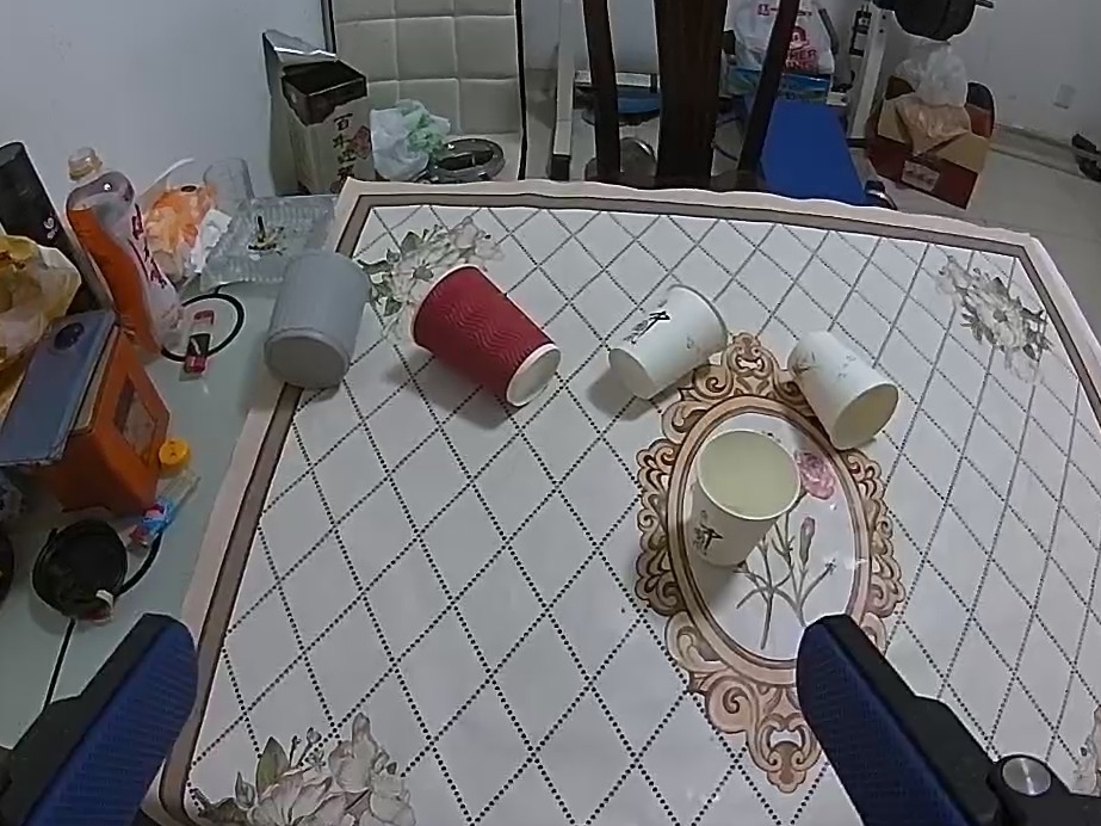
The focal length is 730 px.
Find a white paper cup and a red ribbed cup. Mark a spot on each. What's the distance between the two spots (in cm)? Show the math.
White paper cup: at (681, 331), depth: about 59.1 cm
Red ribbed cup: at (470, 325), depth: about 59.4 cm
Offset in the image plane: about 17.4 cm
Depth offset = 59.4 - 59.1 = 0.3 cm
Distance = sqrt(offset in the image plane^2 + depth offset^2) = sqrt(17.4^2 + 0.3^2) = 17.4 cm
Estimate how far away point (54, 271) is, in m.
0.547
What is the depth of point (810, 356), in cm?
58.0
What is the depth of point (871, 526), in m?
0.525
